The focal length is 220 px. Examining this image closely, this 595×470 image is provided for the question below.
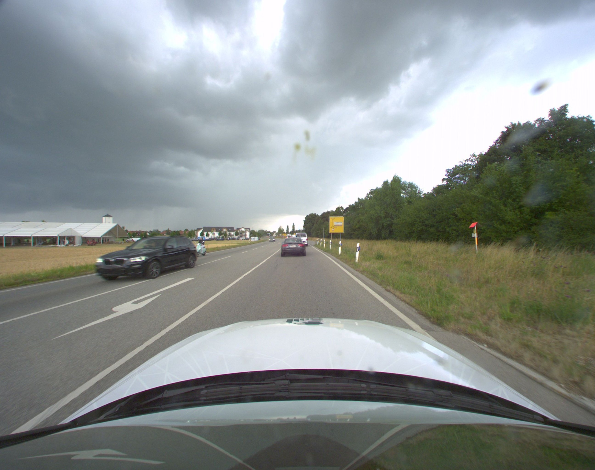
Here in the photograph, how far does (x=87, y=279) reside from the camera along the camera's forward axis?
9.07 m

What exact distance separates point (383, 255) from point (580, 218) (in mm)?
8976

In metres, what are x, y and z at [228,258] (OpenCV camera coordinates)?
(-5.28, 1.79, 16.13)

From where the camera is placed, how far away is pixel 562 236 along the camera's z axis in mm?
11379

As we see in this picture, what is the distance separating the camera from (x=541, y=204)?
12242mm

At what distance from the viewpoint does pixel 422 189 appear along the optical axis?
3453cm

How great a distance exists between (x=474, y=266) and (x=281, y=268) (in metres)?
7.77

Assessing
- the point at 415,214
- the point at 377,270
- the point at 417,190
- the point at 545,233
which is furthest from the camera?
the point at 417,190

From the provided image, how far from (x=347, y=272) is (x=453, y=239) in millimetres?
16107

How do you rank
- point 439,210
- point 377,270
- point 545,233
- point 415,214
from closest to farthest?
point 377,270 → point 545,233 → point 439,210 → point 415,214

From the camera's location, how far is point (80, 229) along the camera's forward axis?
7820cm

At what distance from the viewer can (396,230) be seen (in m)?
32.1

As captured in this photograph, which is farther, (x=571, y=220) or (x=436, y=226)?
(x=436, y=226)

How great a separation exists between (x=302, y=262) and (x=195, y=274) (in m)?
5.54

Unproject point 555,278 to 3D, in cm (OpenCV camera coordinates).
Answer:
(593, 104, 519)

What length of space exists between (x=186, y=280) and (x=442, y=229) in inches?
842

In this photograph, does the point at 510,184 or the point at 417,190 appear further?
the point at 417,190

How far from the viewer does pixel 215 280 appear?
798 centimetres

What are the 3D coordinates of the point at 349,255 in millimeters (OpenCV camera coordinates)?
(2815, 1282, 13063)

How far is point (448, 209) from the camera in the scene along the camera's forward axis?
64.3 feet

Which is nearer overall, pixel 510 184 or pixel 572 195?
pixel 572 195

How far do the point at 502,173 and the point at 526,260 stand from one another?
517 inches

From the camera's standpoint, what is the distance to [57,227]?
77336mm
